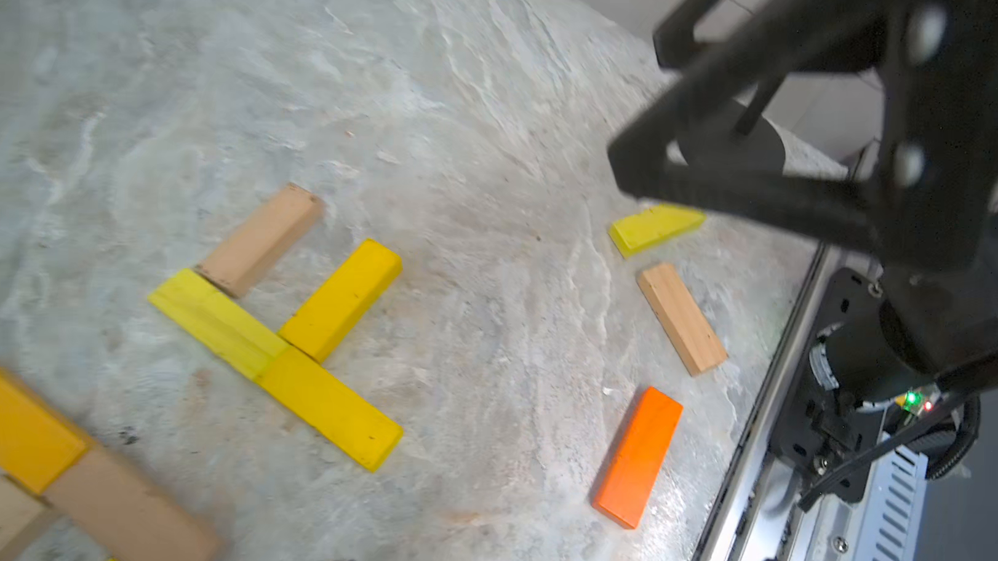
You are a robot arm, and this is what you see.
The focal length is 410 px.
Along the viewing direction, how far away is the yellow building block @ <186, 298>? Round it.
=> 26 centimetres
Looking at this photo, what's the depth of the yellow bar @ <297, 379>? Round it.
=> 26 centimetres
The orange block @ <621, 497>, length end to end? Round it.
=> 9 centimetres
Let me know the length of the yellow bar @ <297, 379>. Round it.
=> 9 centimetres
